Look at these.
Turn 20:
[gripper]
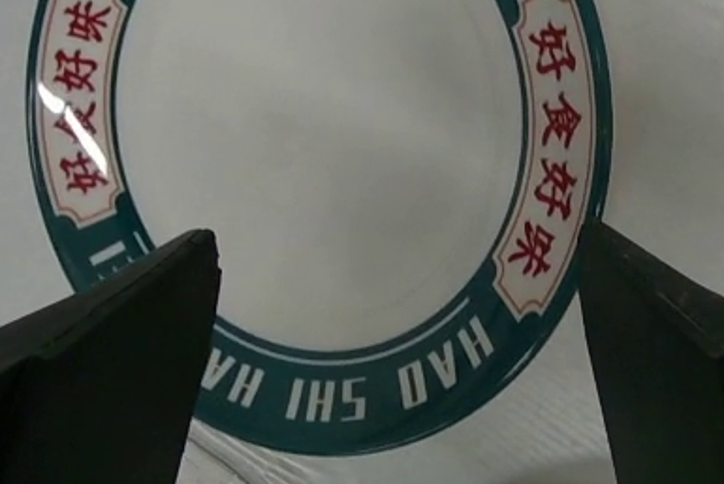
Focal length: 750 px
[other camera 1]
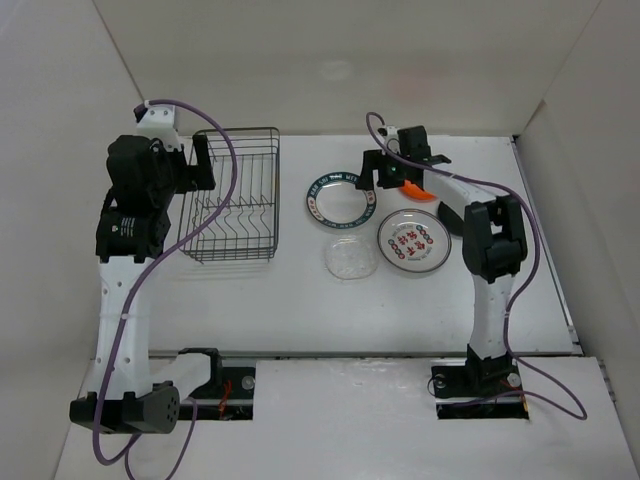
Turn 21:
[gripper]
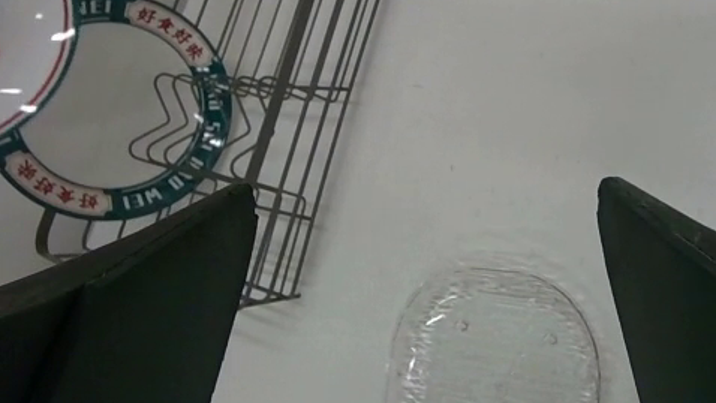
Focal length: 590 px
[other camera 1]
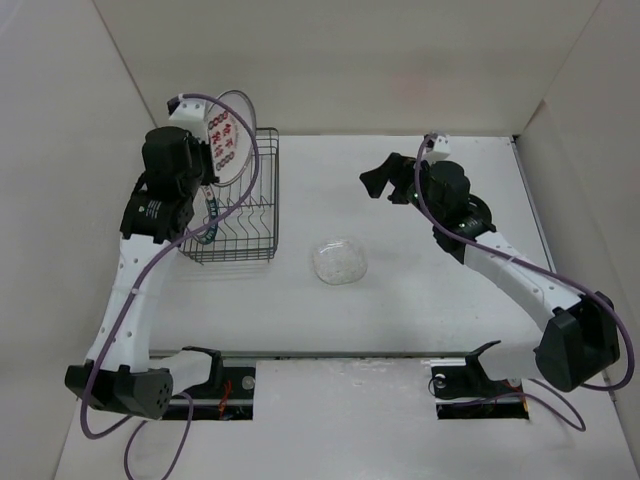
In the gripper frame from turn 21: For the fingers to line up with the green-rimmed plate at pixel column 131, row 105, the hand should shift 10.4 in to the left.
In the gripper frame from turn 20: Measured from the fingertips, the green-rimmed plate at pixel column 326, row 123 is 3.6 in away.
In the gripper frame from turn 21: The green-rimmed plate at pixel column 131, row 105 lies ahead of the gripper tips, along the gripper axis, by 9.9 in.
